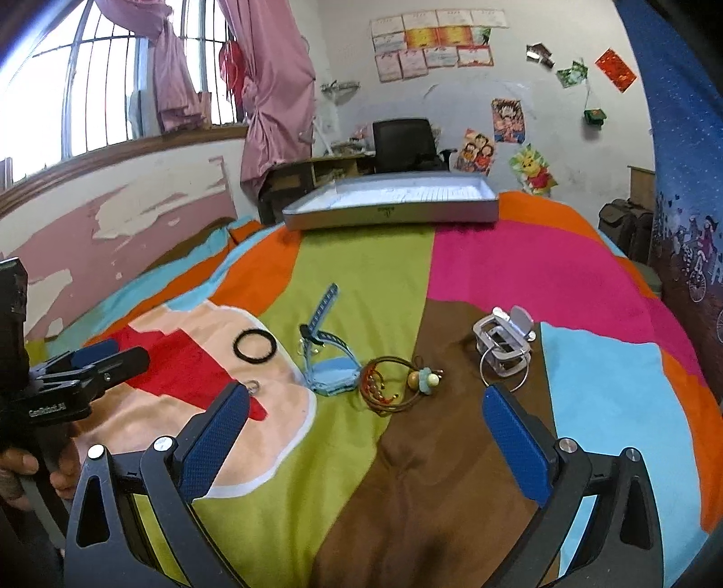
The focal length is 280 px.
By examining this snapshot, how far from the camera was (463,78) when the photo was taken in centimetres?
147.9

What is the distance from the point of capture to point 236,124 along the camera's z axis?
111.9 centimetres

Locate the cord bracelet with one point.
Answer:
(398, 385)

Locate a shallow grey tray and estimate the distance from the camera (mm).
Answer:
(393, 213), 374 mm

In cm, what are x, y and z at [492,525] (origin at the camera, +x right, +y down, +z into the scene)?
(7.5, 12.9, 10.9)

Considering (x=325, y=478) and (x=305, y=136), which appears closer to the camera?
(x=325, y=478)

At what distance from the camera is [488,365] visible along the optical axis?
0.23 metres

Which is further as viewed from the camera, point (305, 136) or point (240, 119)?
point (305, 136)

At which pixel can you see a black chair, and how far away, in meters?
(405,145), 1.754 meters

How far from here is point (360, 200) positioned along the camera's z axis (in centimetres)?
52.7

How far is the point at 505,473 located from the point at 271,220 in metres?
1.51

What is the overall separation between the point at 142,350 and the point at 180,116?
1214mm

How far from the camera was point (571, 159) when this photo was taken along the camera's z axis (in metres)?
1.44

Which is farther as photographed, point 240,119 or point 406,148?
point 406,148

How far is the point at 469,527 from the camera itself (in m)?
0.11

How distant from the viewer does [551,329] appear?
0.821 ft

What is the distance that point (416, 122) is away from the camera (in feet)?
5.71

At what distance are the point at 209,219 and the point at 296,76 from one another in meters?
1.15

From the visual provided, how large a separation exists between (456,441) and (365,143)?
2.22m

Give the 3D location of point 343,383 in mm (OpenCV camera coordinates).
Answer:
(-19, 76, 257)
